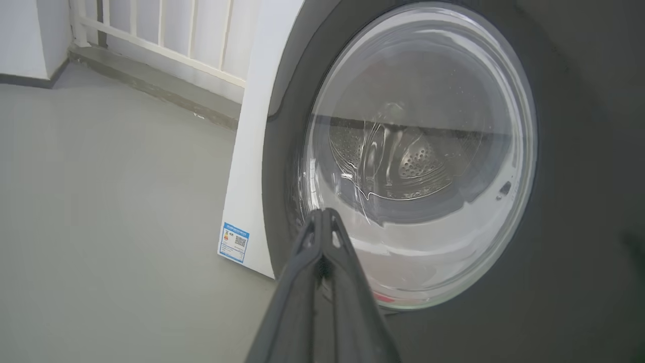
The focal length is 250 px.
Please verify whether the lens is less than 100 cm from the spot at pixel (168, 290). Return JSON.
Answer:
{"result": true}
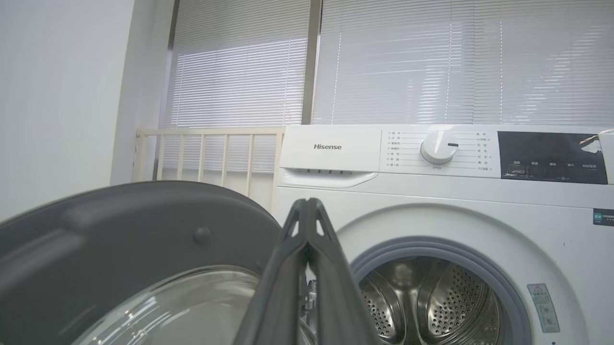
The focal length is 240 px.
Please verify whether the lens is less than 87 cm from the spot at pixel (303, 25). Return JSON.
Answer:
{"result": false}
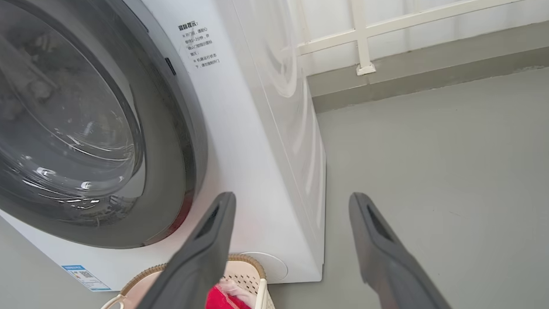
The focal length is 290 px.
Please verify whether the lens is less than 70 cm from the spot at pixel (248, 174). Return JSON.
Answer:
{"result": true}
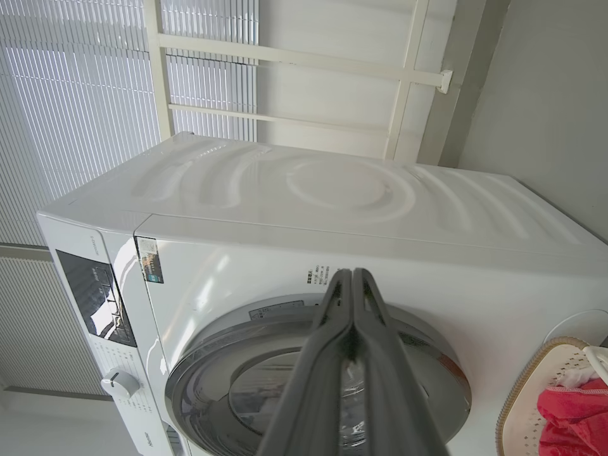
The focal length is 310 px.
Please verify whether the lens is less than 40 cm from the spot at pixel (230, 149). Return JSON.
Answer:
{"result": false}
